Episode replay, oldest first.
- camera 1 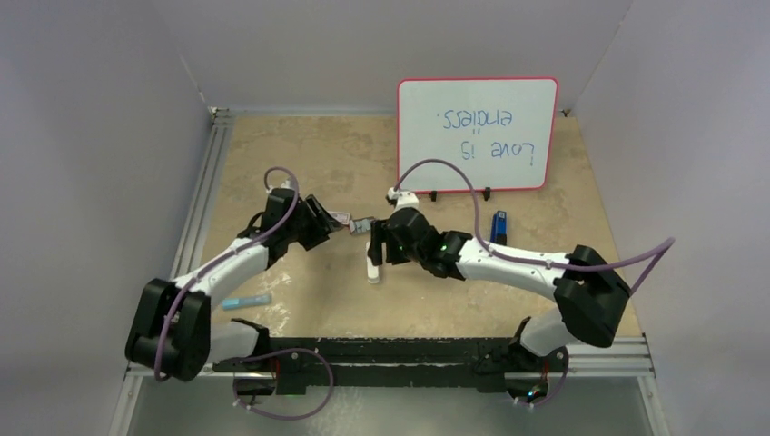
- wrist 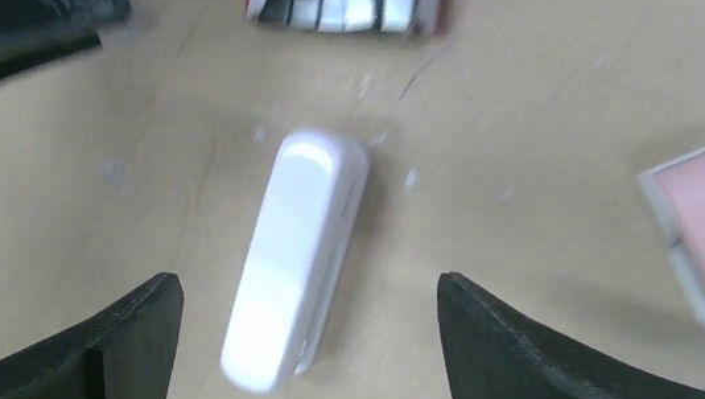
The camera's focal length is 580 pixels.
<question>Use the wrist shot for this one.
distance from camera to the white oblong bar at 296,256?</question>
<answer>21.2 cm</answer>
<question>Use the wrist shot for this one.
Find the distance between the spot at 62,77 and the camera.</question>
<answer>29.0 cm</answer>
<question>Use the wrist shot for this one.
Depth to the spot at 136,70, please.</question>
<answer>27.6 cm</answer>
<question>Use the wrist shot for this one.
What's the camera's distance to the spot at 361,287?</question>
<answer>24.7 cm</answer>
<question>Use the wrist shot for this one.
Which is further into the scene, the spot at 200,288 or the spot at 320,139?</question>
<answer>The spot at 200,288</answer>
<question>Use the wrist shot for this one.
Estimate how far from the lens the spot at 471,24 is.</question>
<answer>23.0 cm</answer>
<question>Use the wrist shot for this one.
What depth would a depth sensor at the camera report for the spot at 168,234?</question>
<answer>27.4 cm</answer>
